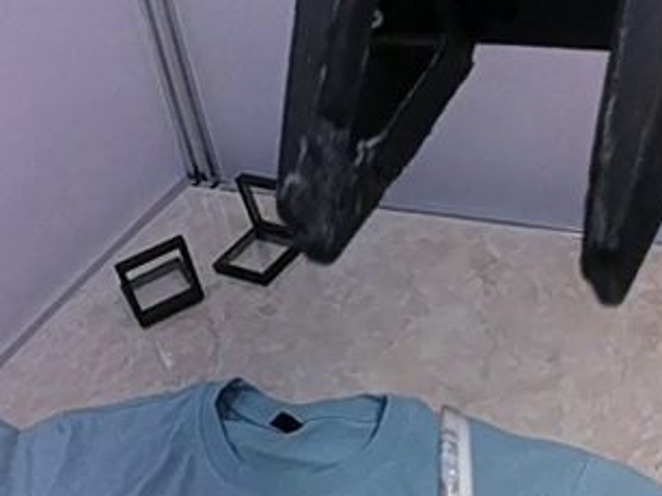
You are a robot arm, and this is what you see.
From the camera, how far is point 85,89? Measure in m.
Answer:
0.819
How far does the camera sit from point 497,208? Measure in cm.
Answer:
82.8
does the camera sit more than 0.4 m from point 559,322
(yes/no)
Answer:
yes
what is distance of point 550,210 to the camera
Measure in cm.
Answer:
79.6
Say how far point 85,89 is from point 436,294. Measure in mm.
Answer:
455
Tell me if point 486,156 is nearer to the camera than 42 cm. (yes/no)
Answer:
no
